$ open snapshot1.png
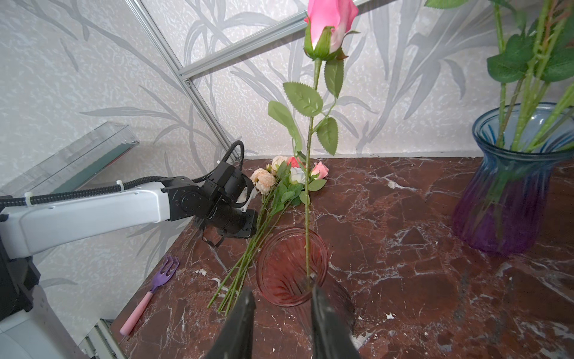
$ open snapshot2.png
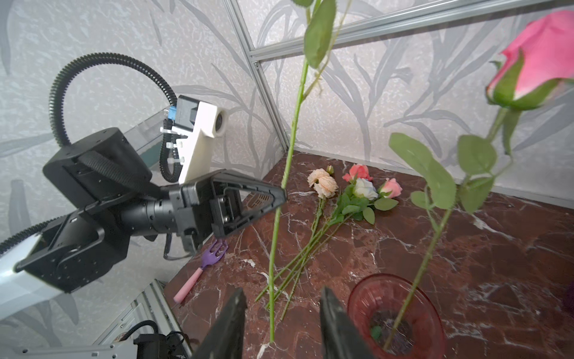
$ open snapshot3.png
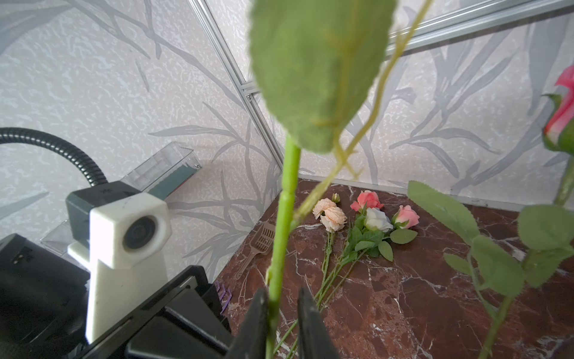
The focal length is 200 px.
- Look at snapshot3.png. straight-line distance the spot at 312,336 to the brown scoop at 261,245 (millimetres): 651
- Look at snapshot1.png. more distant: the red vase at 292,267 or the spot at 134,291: spot at 134,291
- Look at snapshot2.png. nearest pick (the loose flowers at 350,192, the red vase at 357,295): red vase
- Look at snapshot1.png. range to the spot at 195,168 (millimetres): 872
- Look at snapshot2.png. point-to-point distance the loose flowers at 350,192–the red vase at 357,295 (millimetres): 369
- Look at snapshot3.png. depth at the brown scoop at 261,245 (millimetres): 691
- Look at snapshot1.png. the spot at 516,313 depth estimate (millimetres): 300
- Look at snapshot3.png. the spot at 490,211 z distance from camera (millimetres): 463
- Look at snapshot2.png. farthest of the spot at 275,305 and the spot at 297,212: spot at 297,212
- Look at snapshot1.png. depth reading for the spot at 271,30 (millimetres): 521
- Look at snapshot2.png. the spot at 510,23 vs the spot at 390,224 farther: spot at 390,224
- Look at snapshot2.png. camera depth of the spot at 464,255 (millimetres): 433
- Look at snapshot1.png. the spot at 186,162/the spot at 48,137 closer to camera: spot at 48,137
